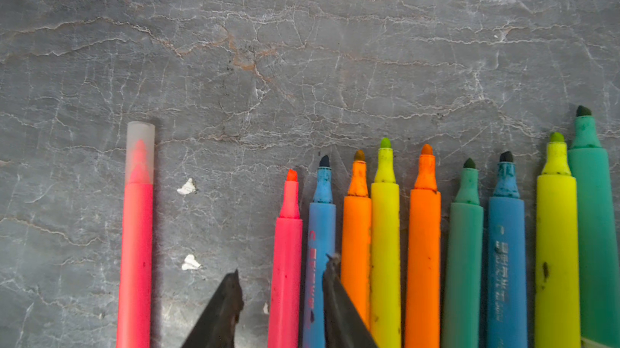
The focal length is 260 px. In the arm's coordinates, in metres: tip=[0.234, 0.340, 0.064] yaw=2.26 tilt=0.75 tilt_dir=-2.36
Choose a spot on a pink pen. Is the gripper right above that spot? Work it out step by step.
Pink pen: at (285, 239)
Spot straight below the gripper: (282, 268)
Gap right in the picture ≈ 0.002 m
Gap up in the picture ≈ 0.013 m
Picture right, in the arm's axes = (cos(yaw), sin(yaw)) = (cos(2.26), sin(2.26)) = (-0.636, 0.772)
Picture up, in the arm's axes = (-sin(yaw), cos(yaw)) = (-0.772, -0.636)
Move = gap right · picture right + gap up · picture up = 0.002 · (-0.636, 0.772) + 0.013 · (-0.772, -0.636) = (-0.011, -0.007) m
New position = tip + move = (0.234, 0.340) + (-0.011, -0.007) = (0.223, 0.333) m
Length of the move = √((-0.011)² + (-0.007)²) = 0.013 m
Lined up (within 0.02 m)? 0.013 < 0.02, so yes
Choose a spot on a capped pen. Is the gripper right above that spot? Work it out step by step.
Capped pen: at (136, 257)
Spot straight below the gripper: (282, 268)
Gap right in the picture ≈ -0.079 m
Gap up in the picture ≈ 0.004 m
Picture right, in the arm's axes = (cos(yaw), sin(yaw)) = (cos(2.26), sin(2.26)) = (-0.636, 0.772)
Picture up, in the arm's axes = (-sin(yaw), cos(yaw)) = (-0.772, -0.636)
Move = gap right · picture right + gap up · picture up = -0.079 · (-0.636, 0.772) + 0.004 · (-0.772, -0.636) = (0.047, -0.064) m
New position = tip + move = (0.234, 0.340) + (0.047, -0.064) = (0.281, 0.276) m
Length of the move = √(0.047² + (-0.064)²) = 0.079 m
Lined up (within 0.02 m)? 0.079 ≥ 0.02, so no
